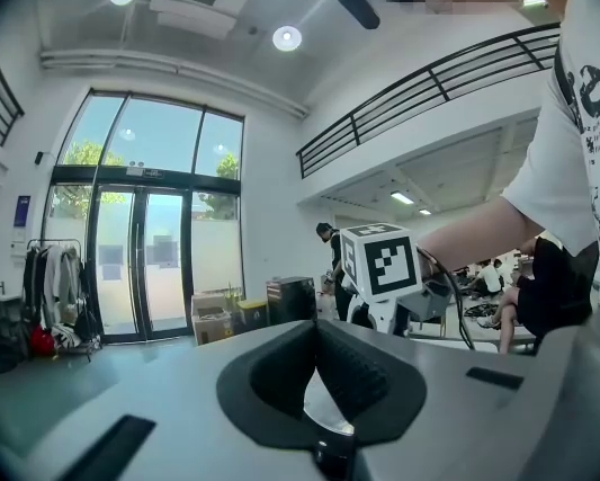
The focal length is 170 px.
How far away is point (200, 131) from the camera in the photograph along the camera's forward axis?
3278 millimetres

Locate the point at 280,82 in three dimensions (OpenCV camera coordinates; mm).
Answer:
(-638, -4499, 3825)

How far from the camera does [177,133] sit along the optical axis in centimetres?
296.2

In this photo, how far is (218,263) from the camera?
328.2cm

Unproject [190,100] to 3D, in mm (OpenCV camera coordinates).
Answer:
(-2725, -3354, 3080)

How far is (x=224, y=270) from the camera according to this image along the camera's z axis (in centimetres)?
332.6

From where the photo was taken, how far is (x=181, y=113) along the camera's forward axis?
3010 millimetres

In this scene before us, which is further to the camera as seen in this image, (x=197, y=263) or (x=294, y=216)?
(x=294, y=216)

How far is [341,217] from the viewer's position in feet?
17.84

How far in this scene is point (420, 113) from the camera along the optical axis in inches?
78.04

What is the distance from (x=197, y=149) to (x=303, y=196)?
2.71 m

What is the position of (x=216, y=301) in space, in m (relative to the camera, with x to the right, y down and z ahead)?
(-1.409, 1.019, 2.661)

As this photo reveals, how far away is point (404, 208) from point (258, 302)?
6.22m

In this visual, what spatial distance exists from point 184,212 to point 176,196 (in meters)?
0.35

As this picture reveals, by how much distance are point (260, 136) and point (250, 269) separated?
130.21 inches

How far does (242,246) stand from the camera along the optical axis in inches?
138.35

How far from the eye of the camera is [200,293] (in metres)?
2.97

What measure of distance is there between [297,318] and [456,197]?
6.55 meters

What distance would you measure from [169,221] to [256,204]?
1.80 m

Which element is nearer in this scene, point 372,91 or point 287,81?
point 372,91

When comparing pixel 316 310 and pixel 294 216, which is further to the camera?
pixel 294 216
